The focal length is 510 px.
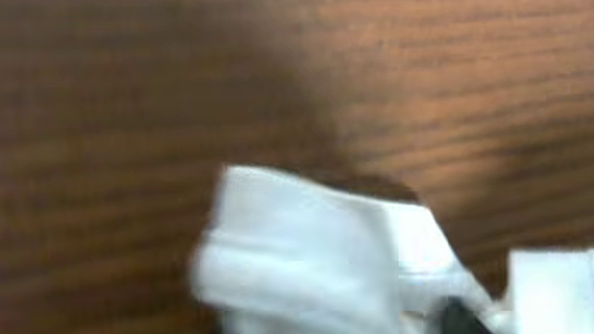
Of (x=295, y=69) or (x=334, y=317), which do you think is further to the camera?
(x=295, y=69)

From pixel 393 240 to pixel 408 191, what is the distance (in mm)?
19

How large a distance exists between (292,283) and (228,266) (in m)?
0.01

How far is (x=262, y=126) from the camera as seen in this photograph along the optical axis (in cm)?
11.5

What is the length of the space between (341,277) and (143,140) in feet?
0.16

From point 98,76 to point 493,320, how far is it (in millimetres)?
93

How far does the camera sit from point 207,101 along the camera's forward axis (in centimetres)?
11.2

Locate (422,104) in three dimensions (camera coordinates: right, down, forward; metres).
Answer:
(0.033, -0.016, 0.127)

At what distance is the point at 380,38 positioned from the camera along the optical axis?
4.95 inches

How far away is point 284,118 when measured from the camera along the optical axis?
11.6 cm

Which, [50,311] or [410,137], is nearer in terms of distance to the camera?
[50,311]

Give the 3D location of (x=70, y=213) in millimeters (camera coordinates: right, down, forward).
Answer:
(-43, 9, 103)

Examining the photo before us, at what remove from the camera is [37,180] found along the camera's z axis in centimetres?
10.2

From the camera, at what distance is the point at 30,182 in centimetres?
10.1

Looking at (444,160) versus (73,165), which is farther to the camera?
(444,160)

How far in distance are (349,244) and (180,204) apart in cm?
3.6

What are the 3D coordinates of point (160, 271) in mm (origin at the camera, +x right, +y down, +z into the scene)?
(-27, 21, 106)

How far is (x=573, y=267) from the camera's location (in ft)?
0.33

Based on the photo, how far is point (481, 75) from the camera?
0.13 m

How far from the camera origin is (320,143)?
0.12 metres

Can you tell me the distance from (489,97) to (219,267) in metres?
0.08
